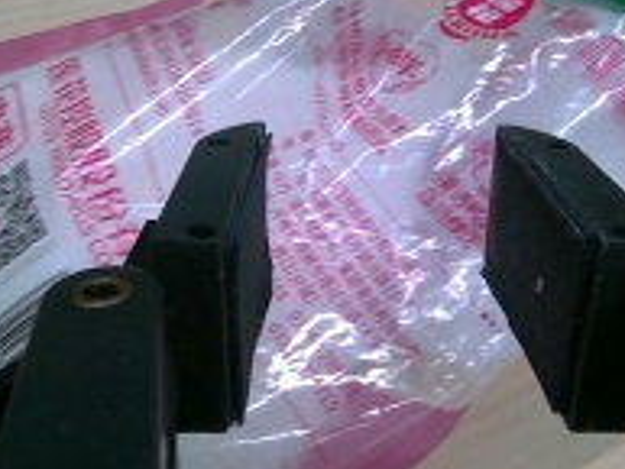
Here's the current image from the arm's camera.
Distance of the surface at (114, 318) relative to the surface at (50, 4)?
approximately 19.7 cm

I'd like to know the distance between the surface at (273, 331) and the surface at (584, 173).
approximately 7.3 cm

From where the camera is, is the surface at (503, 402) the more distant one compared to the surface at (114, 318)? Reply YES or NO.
YES

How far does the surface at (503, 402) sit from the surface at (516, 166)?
approximately 9.0 cm

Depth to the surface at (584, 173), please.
approximately 9.2 cm

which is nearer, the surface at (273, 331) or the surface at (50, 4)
the surface at (273, 331)

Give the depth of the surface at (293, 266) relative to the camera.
approximately 15.0 cm

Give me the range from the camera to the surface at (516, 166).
approximately 9.8 cm

